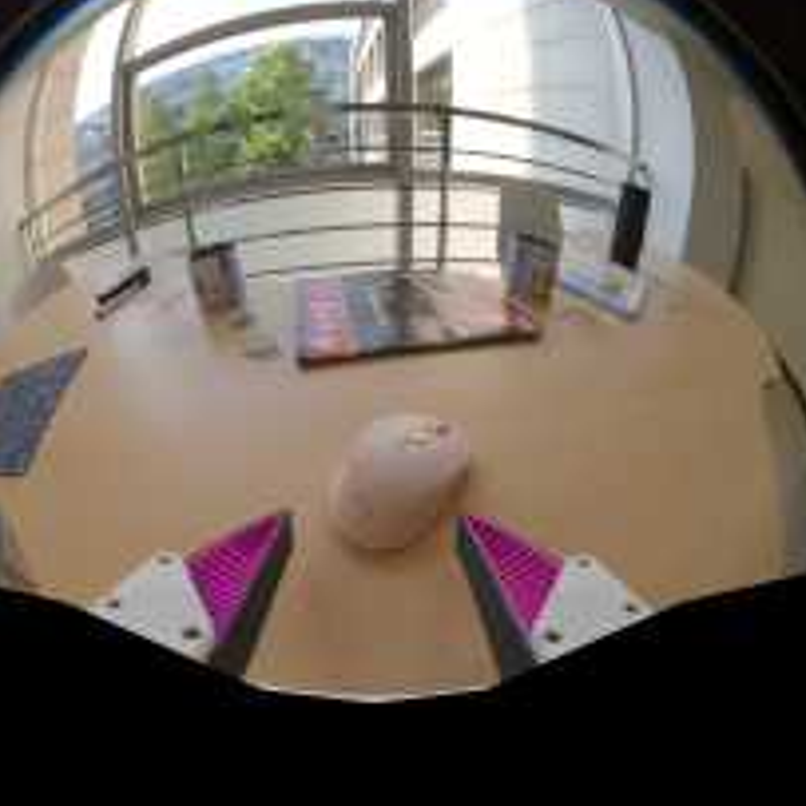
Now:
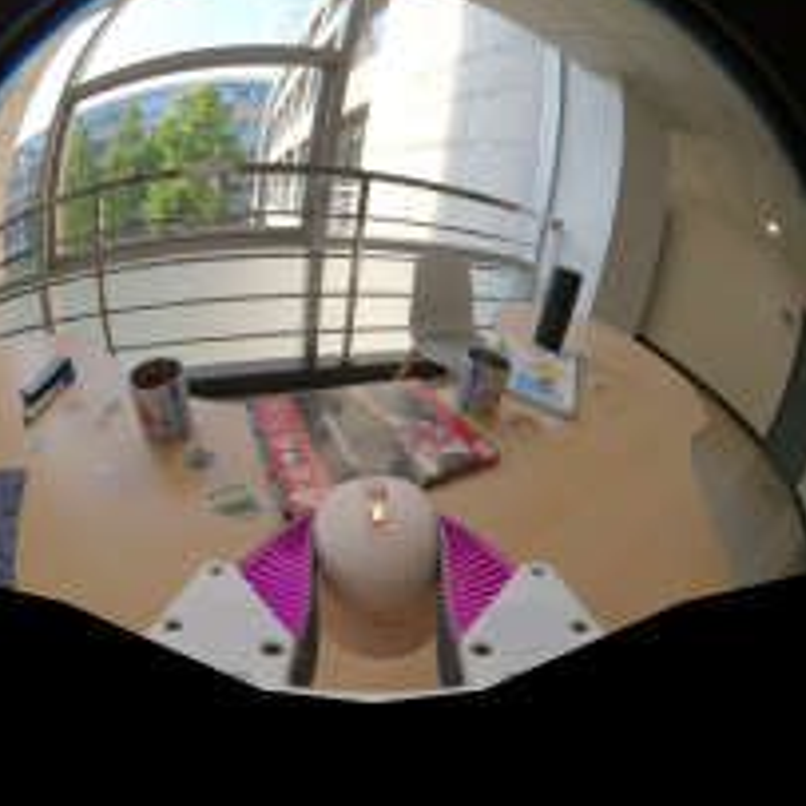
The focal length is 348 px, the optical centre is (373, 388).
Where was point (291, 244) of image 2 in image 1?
[380, 177]
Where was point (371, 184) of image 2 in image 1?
[453, 121]
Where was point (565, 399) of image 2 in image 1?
[630, 303]
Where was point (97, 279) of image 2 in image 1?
[185, 219]
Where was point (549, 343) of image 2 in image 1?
[625, 260]
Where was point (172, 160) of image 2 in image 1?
[250, 109]
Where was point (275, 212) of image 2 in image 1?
[362, 149]
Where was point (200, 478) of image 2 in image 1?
[238, 334]
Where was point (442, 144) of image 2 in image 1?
[527, 89]
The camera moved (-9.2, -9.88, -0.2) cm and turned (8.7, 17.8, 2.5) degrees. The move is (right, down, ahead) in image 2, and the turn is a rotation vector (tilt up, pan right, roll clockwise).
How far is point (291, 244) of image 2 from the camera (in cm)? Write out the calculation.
Same point in image 1: (380, 177)
Lens distortion: too large to triangulate
Estimated depth ~ 160.8 cm
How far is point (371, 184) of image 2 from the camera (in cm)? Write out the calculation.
Same point in image 1: (453, 121)
Lens distortion: too large to triangulate
Estimated depth ~ 147.2 cm
